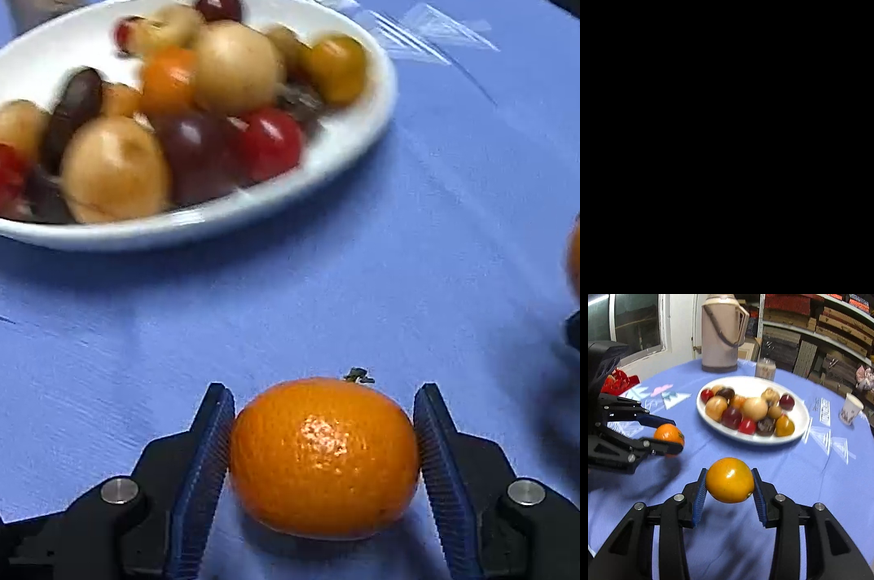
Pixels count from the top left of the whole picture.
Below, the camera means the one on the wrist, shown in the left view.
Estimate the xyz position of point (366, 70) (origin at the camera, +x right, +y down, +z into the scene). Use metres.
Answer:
(0.038, -0.112, 0.237)

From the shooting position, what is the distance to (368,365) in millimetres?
178

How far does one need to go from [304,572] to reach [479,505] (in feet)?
0.266

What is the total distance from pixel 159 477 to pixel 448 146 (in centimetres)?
23.0

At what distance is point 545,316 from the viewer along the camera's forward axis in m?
0.189

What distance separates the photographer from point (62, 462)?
154 mm

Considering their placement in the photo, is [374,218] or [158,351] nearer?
[158,351]

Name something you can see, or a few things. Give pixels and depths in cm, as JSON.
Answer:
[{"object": "rough-skinned mandarin", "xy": [324, 455], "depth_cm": 10.0}, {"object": "white plate", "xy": [364, 139], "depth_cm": 19.9}]

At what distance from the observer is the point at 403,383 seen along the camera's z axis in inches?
6.83

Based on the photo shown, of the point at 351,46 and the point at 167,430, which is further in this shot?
the point at 351,46

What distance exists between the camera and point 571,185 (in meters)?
0.238

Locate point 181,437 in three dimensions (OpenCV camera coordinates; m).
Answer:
(-0.023, 0.030, 0.099)

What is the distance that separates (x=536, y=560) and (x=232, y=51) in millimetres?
199

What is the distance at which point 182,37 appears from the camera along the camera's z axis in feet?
0.861

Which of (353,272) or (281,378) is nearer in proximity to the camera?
(281,378)

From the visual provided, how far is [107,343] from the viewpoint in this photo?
18.2cm

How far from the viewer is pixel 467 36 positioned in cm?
34.5

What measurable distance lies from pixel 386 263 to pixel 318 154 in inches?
2.55
